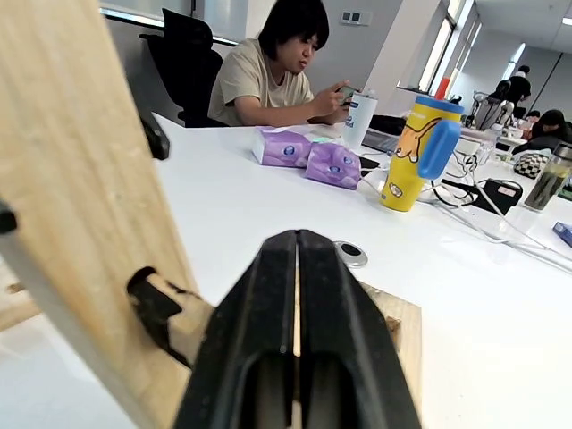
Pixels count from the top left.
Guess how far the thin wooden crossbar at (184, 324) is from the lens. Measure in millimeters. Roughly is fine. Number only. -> 77
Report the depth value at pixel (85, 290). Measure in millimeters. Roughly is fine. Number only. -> 74
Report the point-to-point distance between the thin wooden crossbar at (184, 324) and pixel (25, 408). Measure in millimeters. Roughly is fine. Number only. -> 142
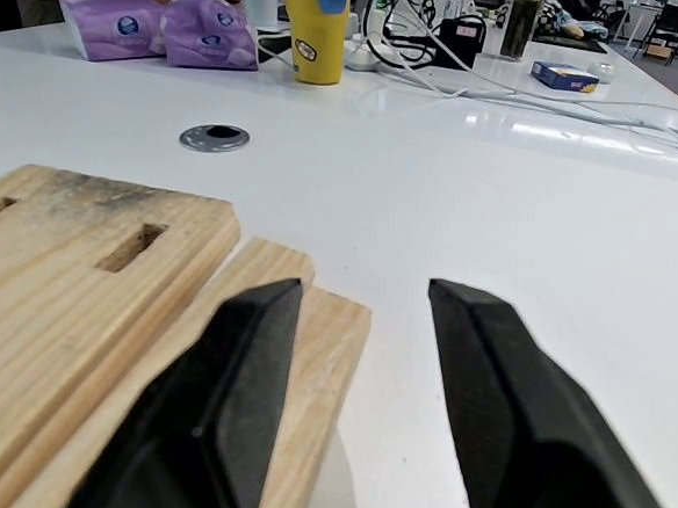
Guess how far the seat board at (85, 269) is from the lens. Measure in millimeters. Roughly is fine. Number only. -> 155
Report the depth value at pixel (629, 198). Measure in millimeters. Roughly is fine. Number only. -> 294
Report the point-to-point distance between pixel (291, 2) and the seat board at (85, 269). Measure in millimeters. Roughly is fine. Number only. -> 455
